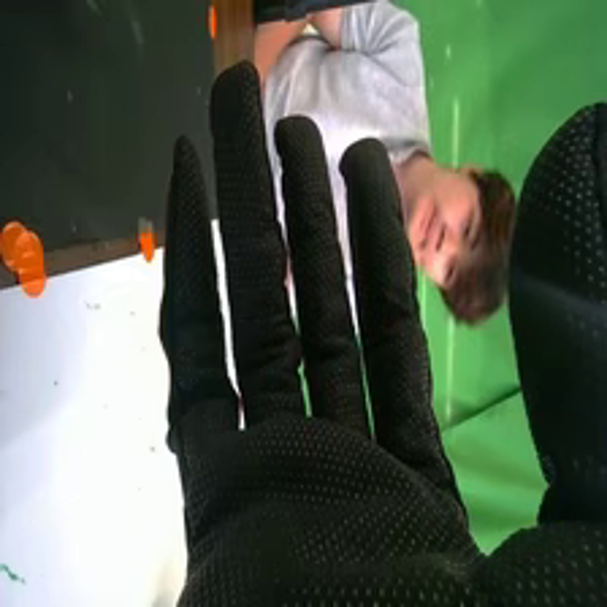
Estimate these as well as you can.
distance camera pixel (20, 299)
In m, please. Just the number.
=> 0.144
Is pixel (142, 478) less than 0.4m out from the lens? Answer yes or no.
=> yes
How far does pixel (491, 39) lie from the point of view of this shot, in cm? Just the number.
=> 110.2
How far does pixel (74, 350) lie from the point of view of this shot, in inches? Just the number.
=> 6.7
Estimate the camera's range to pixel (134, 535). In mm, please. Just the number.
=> 215
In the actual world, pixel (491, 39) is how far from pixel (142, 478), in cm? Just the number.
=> 133.1
